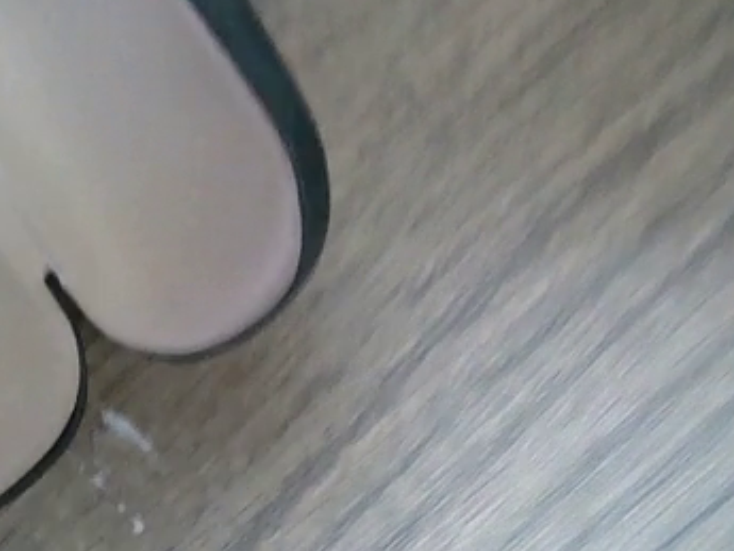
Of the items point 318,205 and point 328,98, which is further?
point 328,98

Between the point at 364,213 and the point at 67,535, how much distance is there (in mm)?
81

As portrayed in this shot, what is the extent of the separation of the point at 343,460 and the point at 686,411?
64 millimetres

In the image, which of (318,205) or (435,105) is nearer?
(318,205)

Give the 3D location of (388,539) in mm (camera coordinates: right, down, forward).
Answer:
(4, 49, 155)

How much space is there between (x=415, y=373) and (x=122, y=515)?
0.061 metres

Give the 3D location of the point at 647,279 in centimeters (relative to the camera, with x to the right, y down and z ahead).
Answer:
(5.1, 0.1, 16.2)

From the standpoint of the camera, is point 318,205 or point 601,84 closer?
point 318,205

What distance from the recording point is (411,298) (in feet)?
0.511

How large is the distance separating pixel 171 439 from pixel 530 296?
2.81 inches

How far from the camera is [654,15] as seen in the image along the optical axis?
0.162 meters

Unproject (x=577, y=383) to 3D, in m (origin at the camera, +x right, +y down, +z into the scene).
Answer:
(0.038, 0.020, 0.160)

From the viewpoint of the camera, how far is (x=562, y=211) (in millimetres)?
160

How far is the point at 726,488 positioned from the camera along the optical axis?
0.163 m

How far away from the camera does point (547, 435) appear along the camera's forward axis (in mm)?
159

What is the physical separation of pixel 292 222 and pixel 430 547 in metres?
0.077

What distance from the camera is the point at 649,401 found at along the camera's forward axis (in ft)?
0.529

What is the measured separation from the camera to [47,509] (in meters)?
0.147

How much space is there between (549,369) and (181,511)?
0.073 metres

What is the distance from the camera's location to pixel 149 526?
14.9 cm

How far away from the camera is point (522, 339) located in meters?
0.158
